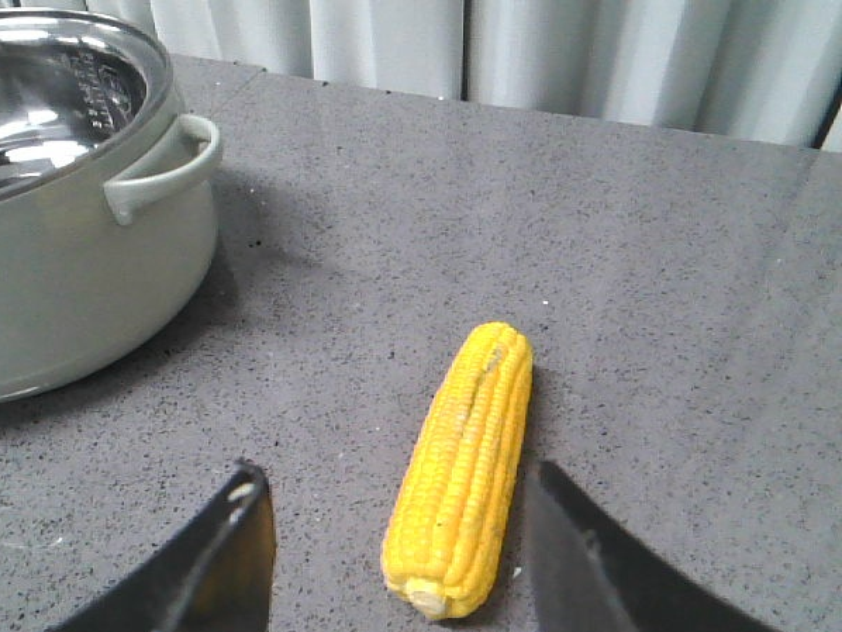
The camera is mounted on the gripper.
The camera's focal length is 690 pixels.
If the robot shifts sideways to the camera's left, does it go toward or away from the pot at pixel x=79, y=218? toward
Suppose the planner flips the frame vertically. Which side, right or left, holds the pot at pixel x=79, y=218? left
